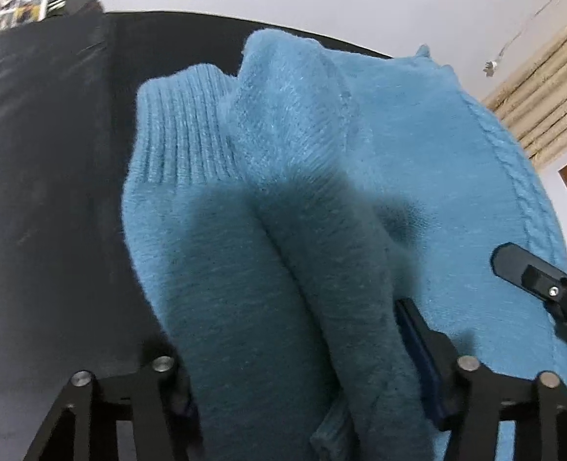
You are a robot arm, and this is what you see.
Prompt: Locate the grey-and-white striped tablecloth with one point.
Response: I'd need a view that shows the grey-and-white striped tablecloth, and this one doesn't.

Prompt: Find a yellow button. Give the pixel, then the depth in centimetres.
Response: This photo doesn't show any yellow button.

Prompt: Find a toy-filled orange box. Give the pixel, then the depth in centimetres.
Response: I can't see the toy-filled orange box here.

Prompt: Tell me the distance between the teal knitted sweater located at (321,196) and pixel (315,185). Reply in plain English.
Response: In the real scene, the teal knitted sweater located at (321,196) and pixel (315,185) are separated by 0.4 cm, point to point.

